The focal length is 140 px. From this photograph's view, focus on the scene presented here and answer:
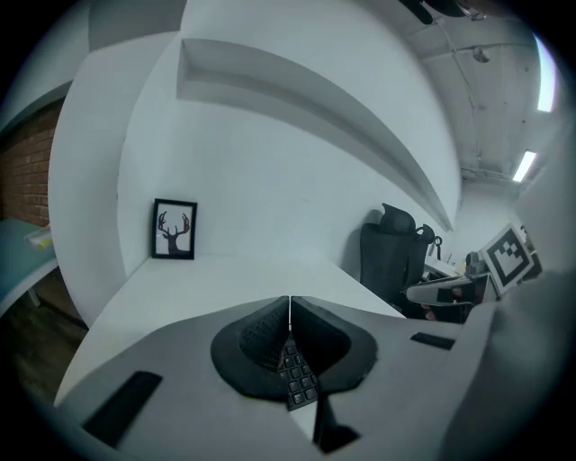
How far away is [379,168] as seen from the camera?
0.716 metres

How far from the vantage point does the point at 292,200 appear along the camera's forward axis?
0.557 metres

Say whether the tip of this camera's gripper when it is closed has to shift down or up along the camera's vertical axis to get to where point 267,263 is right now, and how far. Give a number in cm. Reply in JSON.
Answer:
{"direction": "down", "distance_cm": 8.7}

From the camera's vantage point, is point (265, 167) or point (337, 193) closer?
point (265, 167)

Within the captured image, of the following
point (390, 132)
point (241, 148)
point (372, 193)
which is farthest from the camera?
point (372, 193)

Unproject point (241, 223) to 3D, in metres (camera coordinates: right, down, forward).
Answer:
(-0.182, -0.021, 0.503)

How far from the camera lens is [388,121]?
0.453 m

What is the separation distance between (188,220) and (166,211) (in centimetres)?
8.5

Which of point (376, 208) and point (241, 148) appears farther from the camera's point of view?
point (376, 208)

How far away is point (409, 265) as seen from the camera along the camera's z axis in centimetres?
92.4

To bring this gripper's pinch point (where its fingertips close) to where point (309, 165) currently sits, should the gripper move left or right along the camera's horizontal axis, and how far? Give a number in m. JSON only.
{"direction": "right", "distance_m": 0.077}

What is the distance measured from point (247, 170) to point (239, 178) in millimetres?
42

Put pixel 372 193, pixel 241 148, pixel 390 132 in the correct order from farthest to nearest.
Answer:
pixel 372 193 → pixel 390 132 → pixel 241 148

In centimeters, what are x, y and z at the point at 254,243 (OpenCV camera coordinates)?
(-14.2, 5.9, 54.2)

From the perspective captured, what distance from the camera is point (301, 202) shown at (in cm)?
57.6

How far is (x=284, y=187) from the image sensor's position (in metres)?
0.531

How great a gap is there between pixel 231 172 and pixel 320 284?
51.7cm

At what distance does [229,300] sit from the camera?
30.4cm

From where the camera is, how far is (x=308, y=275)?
516mm

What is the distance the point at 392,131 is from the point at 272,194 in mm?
664

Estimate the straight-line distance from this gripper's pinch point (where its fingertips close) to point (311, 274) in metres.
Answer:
0.452

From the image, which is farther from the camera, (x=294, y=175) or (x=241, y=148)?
(x=294, y=175)

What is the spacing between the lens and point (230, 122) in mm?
388

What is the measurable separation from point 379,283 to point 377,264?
0.470ft

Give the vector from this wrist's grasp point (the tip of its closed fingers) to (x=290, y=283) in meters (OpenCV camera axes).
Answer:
(-0.004, 0.130, 0.332)

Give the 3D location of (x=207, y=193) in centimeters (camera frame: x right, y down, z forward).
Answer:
(-28.7, -12.7, 42.8)

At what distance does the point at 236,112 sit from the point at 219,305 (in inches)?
24.14
